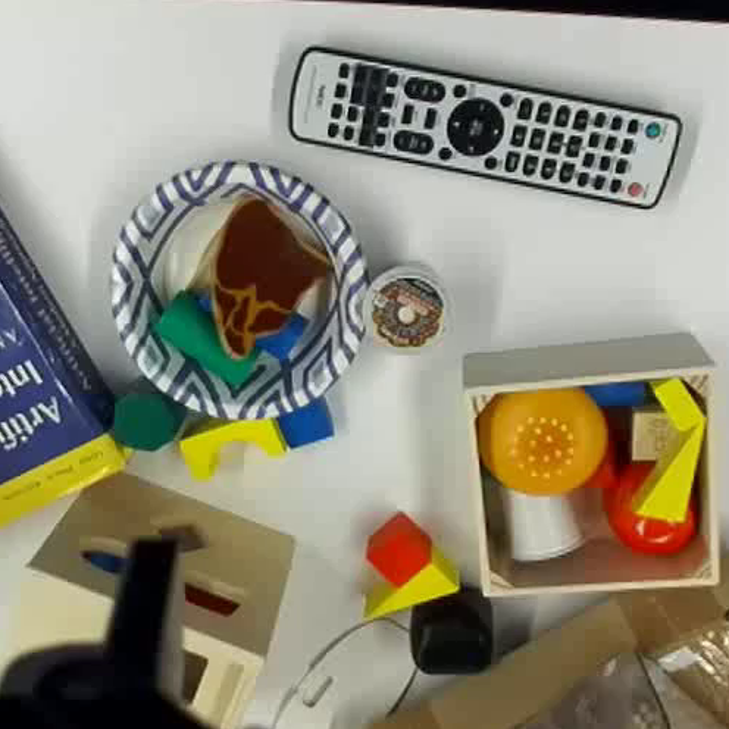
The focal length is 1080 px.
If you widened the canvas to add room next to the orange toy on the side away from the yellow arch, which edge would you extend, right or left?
Right.
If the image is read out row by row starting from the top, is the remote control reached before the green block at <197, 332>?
Yes.
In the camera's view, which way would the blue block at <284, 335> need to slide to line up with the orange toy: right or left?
Right.
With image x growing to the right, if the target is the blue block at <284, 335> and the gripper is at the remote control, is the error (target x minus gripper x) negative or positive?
Negative.
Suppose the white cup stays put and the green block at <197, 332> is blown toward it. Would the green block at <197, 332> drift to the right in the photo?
Yes.
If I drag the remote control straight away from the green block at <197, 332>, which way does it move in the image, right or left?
Right.
